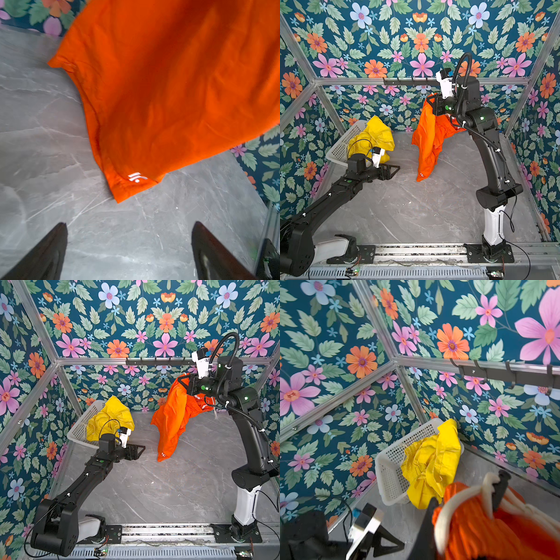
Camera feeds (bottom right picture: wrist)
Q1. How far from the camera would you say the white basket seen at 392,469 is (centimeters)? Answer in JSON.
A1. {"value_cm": 79.0}

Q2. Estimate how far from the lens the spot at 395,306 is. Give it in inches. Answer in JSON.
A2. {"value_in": 20.9}

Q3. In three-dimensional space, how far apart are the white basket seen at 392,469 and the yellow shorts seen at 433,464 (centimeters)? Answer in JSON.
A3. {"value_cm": 28.4}

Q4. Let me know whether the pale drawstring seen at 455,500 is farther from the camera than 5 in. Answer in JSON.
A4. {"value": false}

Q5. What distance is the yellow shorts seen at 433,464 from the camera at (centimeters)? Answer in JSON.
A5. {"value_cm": 58.0}

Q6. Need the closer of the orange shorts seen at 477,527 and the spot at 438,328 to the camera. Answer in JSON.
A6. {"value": "orange shorts seen at 477,527"}

